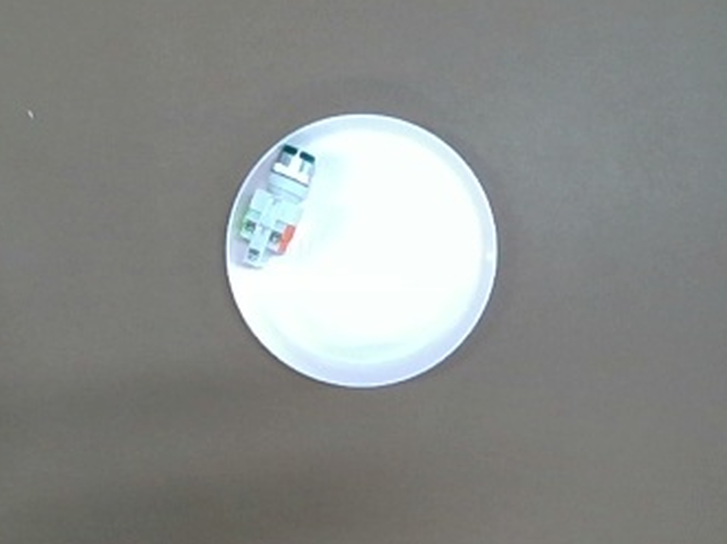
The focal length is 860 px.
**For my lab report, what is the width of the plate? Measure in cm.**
I'd estimate 19 centimetres.

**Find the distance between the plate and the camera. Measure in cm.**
It's roughly 60 centimetres from the lens.

